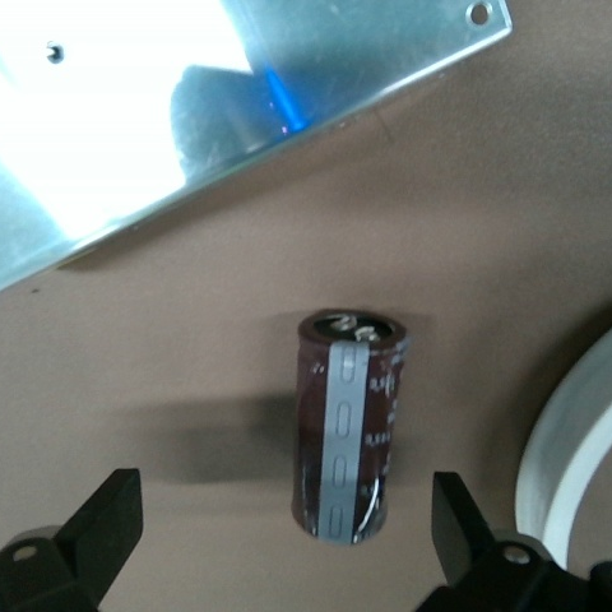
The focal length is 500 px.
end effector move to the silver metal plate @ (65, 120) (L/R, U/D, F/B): 4.0 cm left, 10.6 cm up, 5.7 cm back
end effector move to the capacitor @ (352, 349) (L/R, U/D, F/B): 1.9 cm right, 5.6 cm up, 3.7 cm back
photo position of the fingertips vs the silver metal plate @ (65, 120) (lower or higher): lower
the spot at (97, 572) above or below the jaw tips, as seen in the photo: below
